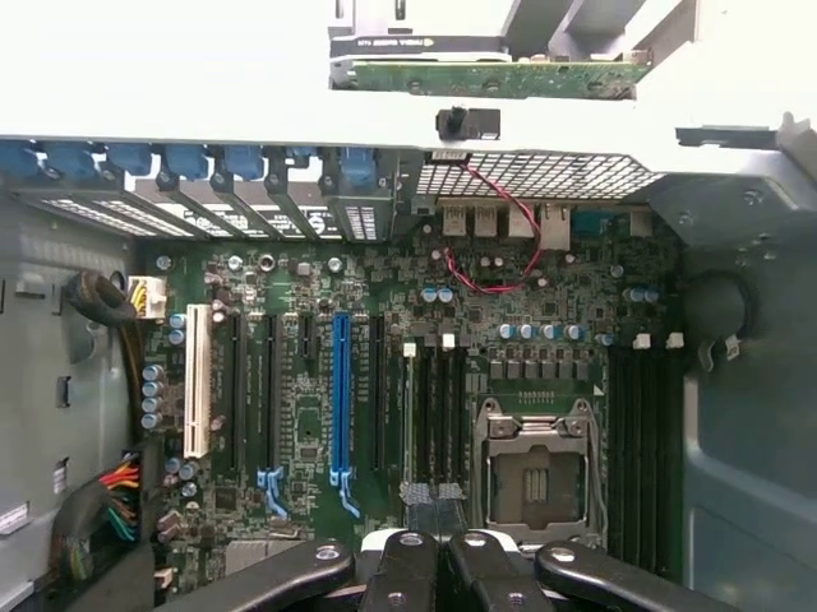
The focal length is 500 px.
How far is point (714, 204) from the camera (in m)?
0.220
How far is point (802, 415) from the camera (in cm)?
22.3
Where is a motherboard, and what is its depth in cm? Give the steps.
Position in the image: (333, 388)
Edges: (143, 420), (608, 377)
Size in the image = √((608 − 143)² + (420 − 377)²) = 467 px
Real size ≈ 27.4 cm
Depth = focal length × real size / size in the image = 500 × 27.4 / 467 = 29.3 cm
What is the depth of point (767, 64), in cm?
19.4
